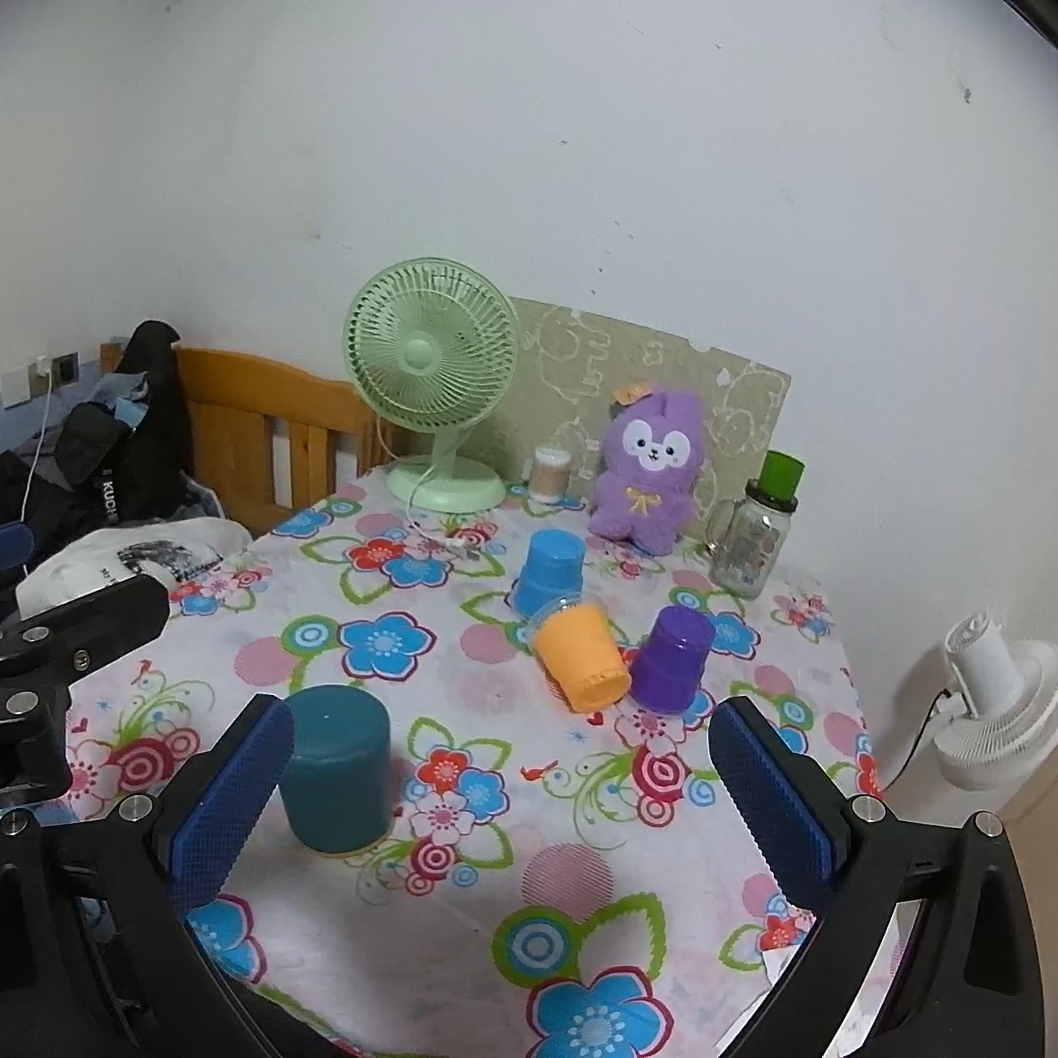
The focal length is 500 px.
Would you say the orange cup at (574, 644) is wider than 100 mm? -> no
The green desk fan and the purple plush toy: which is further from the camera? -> the purple plush toy
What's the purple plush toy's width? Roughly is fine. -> 124 mm
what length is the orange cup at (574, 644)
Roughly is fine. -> 97 mm
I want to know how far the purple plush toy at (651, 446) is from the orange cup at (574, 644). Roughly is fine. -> 347 mm
